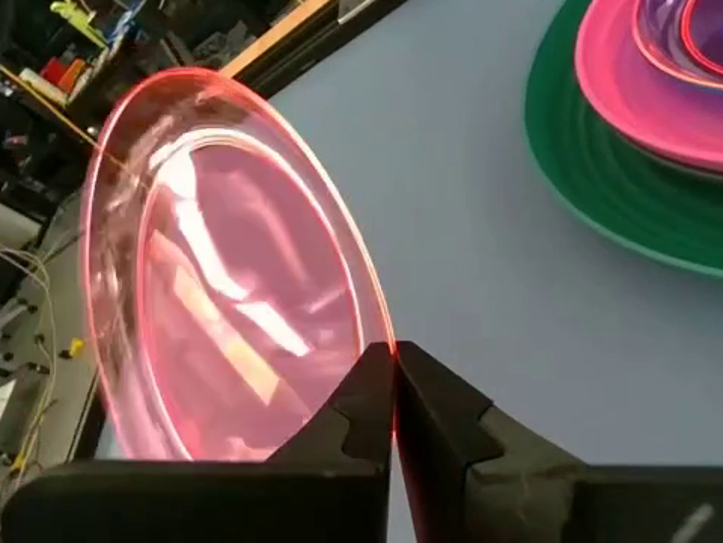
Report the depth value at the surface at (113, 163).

approx. 16.3 cm

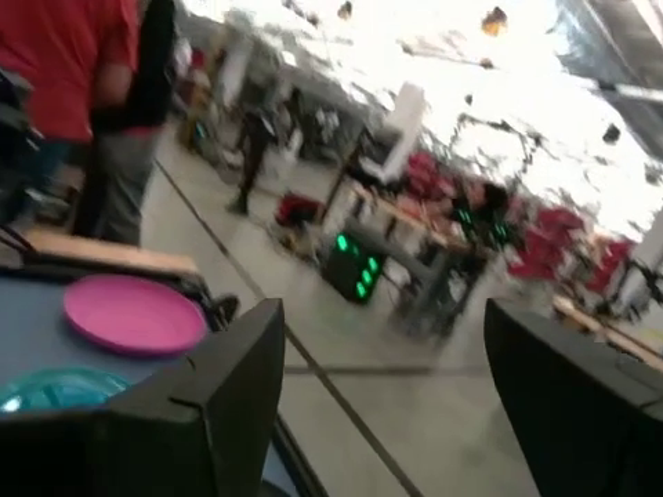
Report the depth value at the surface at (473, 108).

approx. 499.3 cm

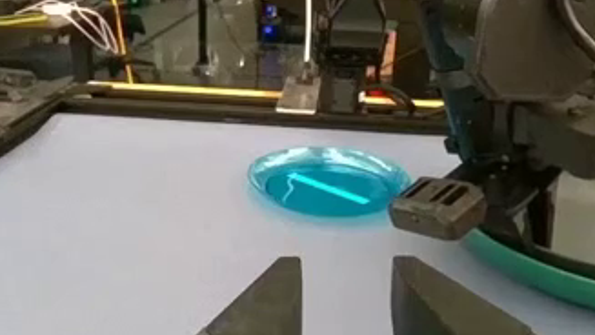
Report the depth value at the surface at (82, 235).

approx. 46.2 cm

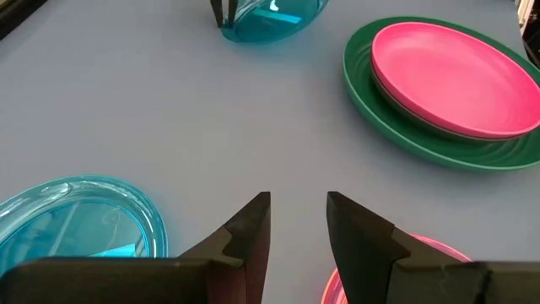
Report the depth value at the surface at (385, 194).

approx. 25.9 cm

